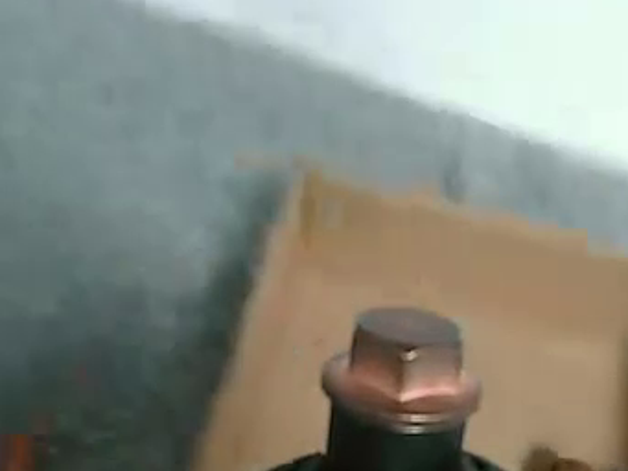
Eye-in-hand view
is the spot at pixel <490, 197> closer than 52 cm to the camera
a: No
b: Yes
b
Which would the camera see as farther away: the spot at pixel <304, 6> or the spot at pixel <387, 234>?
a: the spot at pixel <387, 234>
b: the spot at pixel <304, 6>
b
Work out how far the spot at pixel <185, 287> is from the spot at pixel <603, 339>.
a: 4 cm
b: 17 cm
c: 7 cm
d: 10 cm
b
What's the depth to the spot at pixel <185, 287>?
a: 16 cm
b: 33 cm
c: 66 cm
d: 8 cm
b
